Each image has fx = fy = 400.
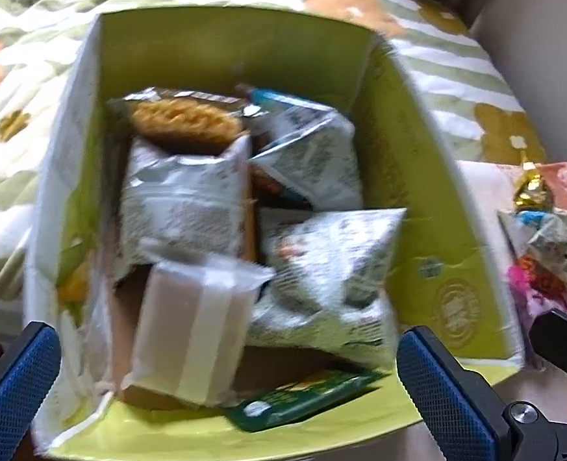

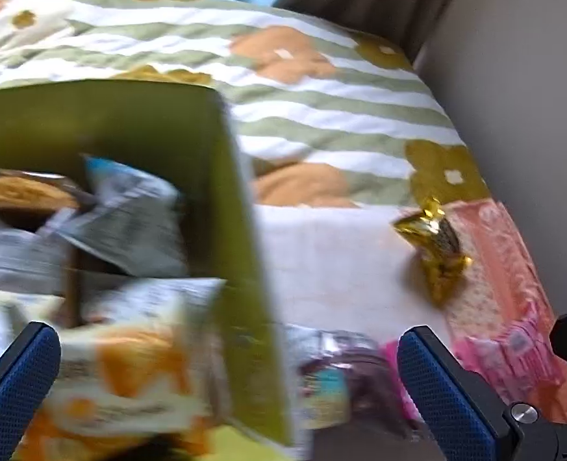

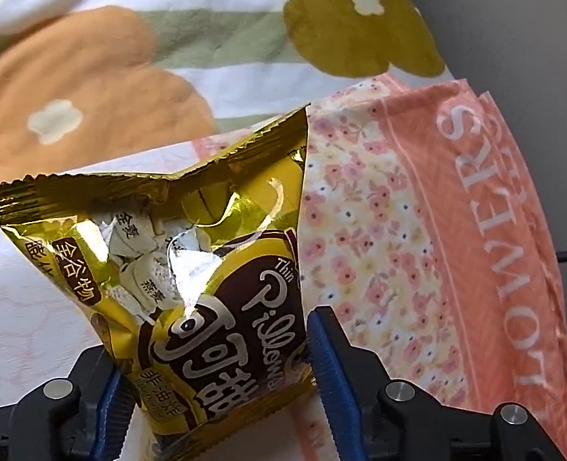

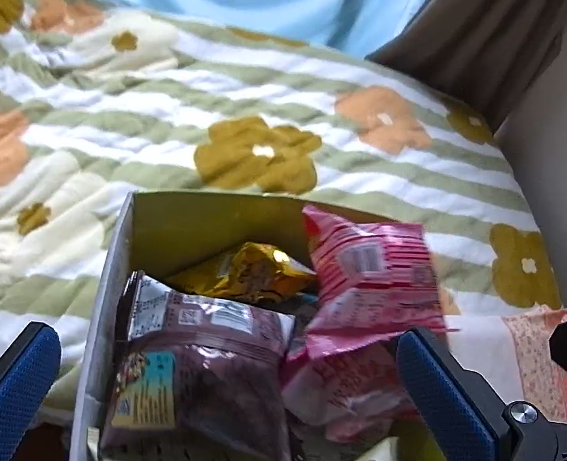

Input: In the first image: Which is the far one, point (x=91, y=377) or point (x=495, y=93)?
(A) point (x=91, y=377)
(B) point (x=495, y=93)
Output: (B)
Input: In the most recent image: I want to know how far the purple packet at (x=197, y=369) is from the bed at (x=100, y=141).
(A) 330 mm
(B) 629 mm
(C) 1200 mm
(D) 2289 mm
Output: (B)
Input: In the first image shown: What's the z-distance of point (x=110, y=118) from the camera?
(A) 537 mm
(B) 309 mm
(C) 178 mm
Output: (B)
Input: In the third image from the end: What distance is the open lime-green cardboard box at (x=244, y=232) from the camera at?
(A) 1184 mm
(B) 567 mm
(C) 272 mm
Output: (C)
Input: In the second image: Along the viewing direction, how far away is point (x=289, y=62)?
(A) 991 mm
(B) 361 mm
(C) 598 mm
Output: (A)
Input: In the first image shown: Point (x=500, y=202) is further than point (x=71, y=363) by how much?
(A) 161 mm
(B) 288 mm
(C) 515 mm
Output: (B)
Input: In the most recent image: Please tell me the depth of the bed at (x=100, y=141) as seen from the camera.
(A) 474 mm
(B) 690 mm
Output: (B)
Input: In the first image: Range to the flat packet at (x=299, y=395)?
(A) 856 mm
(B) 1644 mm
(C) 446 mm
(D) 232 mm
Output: (D)
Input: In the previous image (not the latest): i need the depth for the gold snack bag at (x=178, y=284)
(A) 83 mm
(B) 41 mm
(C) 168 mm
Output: (A)
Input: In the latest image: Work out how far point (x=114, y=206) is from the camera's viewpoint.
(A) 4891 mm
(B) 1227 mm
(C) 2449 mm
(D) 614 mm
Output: (D)
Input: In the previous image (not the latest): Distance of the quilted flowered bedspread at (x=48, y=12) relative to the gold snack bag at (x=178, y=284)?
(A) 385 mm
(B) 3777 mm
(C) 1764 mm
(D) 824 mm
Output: (A)
